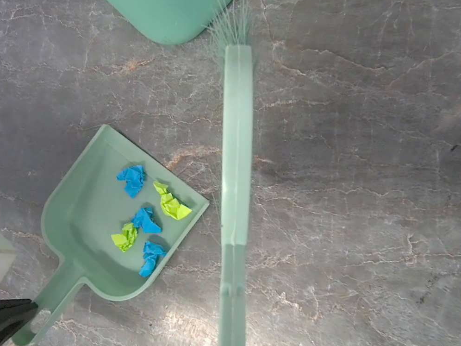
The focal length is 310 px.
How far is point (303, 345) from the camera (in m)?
0.271
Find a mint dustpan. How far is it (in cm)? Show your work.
Pixel: (88, 210)
Opposite edges: (41, 219), (141, 292)
Size in the image = √((141 - 41)² + (292 - 219)²) = 124 px
Physical size ≈ 12.9 cm
Depth = focal length · physical size / size in the image = 310 · 12.9 / 124 = 32.2 cm
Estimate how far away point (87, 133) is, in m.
0.352
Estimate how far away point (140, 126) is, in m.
0.331
